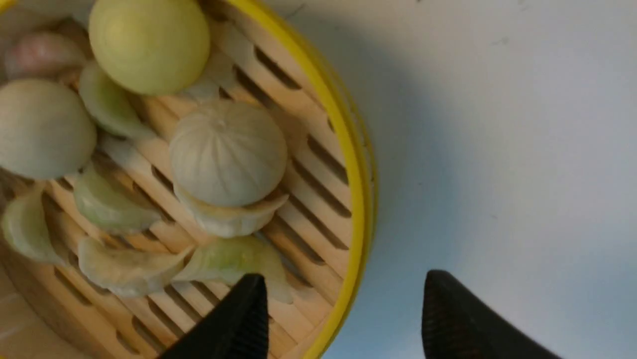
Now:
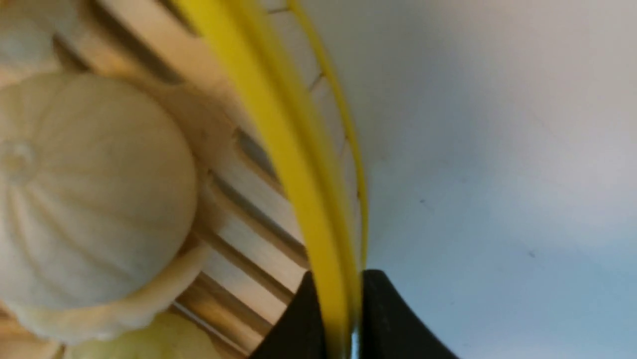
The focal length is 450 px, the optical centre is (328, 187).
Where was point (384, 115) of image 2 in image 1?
[390, 131]
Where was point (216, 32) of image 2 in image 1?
[310, 64]
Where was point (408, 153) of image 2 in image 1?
[406, 152]
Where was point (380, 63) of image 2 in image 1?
[386, 102]
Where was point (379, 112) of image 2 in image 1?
[387, 129]
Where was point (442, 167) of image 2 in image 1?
[427, 160]
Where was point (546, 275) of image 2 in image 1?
[502, 228]
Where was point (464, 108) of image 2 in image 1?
[435, 124]
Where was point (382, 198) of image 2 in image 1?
[393, 182]
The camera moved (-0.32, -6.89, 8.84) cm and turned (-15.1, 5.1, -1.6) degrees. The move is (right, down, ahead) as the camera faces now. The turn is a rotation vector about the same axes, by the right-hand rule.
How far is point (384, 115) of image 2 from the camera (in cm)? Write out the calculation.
In image 1: (390, 131)
Lens distortion: small
Corrected for the turn = (390, 131) rotated by (15.1, -5.1, 1.6) degrees = (356, 6)
Shift in y = 6 - 115 = -109 px
Pixels from centre = 6 - 187 = -181 px
Depth = (focal length · move down - pixels from centre · move ahead) / shift = (450 · (-6.89) - (-181) · 8.84) / (-109) = (-3100.5 - (-1600.04)) / (-109) = -1500.46 / (-109) = 13.8 cm
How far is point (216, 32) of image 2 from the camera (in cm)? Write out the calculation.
In image 1: (310, 64)
Lens distortion: small
Corrected for the turn = (310, 64) rotated by (15.1, -5.1, 1.6) degrees = (271, -80)
Shift in y = -80 - 32 = -112 px
Pixels from centre = -80 - 187 = -267 px
Depth = (focal length · move down - pixels from centre · move ahead) / shift = (450 · (-6.89) - (-267) · 8.84) / (-112) = (-3100.5 - (-2360.28)) / (-112) = -740.22 / (-112) = 6.6 cm
